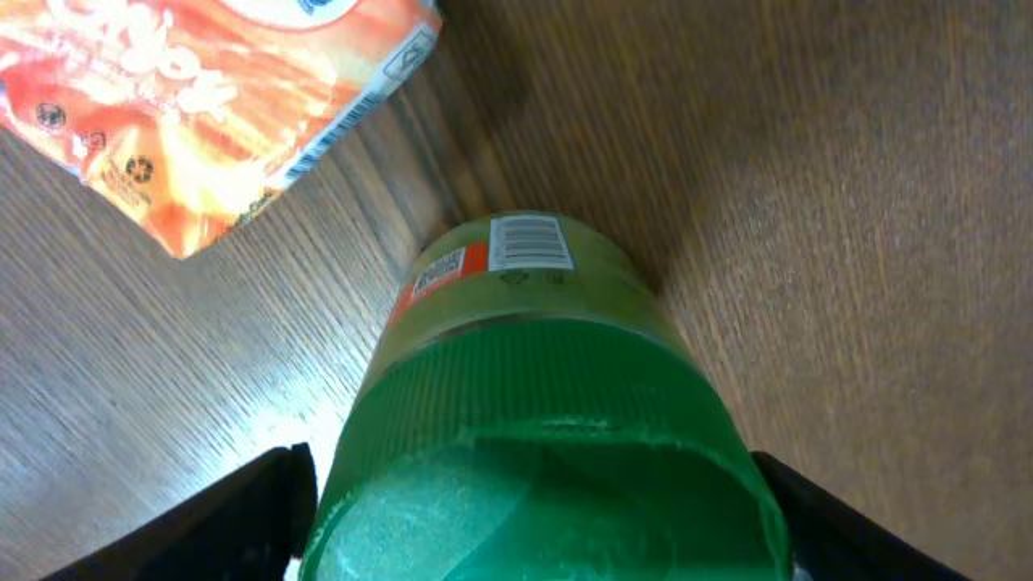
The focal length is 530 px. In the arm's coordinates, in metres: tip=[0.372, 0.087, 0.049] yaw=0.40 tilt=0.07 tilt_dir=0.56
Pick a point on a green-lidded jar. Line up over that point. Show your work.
Green-lidded jar: pixel (543, 460)
Where the gripper would land: (497, 326)
Gap right in the picture ≈ 0.003 m
Gap up in the picture ≈ 0.023 m (measured parallel to the ground, though from here the point appears below the landing spot)
Picture right, in the arm's axes = (cos(yaw), sin(yaw)) = (cos(0.40), sin(0.40)) = (0.921, 0.389)
Picture up, in the arm's axes = (-sin(yaw), cos(yaw)) = (-0.389, 0.921)
Move = gap right × picture right + gap up × picture up = 0.003 × (0.921, 0.389) + 0.023 × (-0.389, 0.921) = (-0.006, 0.022) m
New position = tip + move = (0.372, 0.087) + (-0.006, 0.022) = (0.366, 0.109) m
Length of the move = √((-0.006)² + 0.022²) = 0.023 m
Already lined up (within 0.02 m)? 0.023 ≥ 0.02, so no
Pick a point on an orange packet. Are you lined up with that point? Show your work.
Orange packet: pixel (188, 97)
Where the gripper would land: (497, 326)
Gap right in the picture ≈ -0.058 m
Gap up in the picture ≈ 0.064 m
Picture right, in the arm's axes = (cos(yaw), sin(yaw)) = (cos(0.40), sin(0.40)) = (0.921, 0.389)
Picture up, in the arm's axes = (-sin(yaw), cos(yaw)) = (-0.389, 0.921)
Move = gap right × picture right + gap up × picture up = -0.058 × (0.921, 0.389) + 0.064 × (-0.389, 0.921) = (-0.078, 0.036) m
New position = tip + move = (0.372, 0.087) + (-0.078, 0.036) = (0.294, 0.123) m
Length of the move = √((-0.078)² + 0.036²) = 0.086 m
Lined up (within 0.02 m)? 0.086 ≥ 0.02, so no
